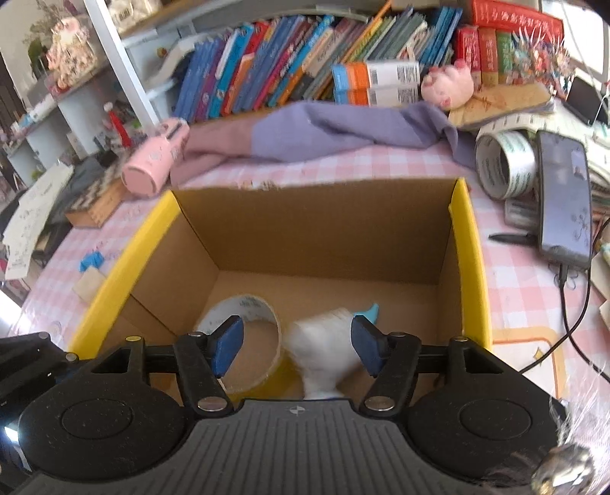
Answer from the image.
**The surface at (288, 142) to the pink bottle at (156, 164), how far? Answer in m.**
0.242 m.

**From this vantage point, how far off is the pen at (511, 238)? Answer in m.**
0.247 m.

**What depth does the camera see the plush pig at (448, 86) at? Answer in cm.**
34.3 cm.

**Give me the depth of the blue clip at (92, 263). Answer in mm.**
380 mm.

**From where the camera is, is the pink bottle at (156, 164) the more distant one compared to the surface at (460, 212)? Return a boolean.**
True

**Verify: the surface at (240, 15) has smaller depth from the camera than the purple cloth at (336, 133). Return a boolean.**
False

